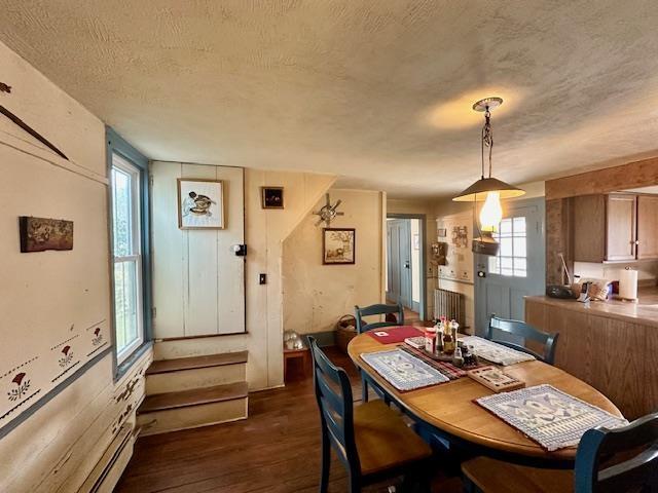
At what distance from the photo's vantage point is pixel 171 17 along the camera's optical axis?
2.97 feet

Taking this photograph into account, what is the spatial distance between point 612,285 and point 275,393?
3763 millimetres

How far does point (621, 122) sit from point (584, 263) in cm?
214

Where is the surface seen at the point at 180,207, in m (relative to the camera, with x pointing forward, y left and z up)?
(2.57, 1.37, 0.35)

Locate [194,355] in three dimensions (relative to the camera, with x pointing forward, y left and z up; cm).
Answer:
(265, 127, -104)

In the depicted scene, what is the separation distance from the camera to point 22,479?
107cm

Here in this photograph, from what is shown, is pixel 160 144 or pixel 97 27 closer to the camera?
pixel 97 27

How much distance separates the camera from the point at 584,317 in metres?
2.59

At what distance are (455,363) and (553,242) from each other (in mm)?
2702

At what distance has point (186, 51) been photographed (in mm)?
1065

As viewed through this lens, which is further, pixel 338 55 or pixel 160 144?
pixel 160 144

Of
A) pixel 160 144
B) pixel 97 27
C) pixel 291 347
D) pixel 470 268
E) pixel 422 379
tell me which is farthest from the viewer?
pixel 470 268

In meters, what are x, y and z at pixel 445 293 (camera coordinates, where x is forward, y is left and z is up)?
(4.79, -2.00, -0.80)

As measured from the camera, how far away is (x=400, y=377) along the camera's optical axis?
1407mm

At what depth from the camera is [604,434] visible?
0.75 meters

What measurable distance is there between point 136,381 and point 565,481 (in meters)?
2.64

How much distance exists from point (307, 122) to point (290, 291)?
8.51 ft

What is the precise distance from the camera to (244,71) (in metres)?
1.20

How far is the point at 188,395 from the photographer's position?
7.87ft

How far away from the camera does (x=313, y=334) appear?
3992mm

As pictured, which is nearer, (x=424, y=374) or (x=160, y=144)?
(x=424, y=374)

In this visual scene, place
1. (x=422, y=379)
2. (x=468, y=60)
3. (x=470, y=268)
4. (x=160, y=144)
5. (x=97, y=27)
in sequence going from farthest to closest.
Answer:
(x=470, y=268)
(x=160, y=144)
(x=422, y=379)
(x=468, y=60)
(x=97, y=27)

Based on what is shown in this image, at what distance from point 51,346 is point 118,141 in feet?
4.50
